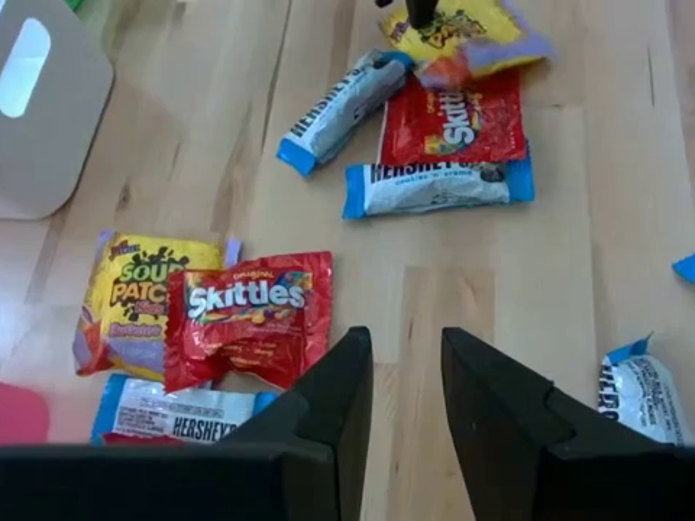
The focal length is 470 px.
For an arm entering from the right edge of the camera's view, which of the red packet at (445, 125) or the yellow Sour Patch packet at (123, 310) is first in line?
the red packet

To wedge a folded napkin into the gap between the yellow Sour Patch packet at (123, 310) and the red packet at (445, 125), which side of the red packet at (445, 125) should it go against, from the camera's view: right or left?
left

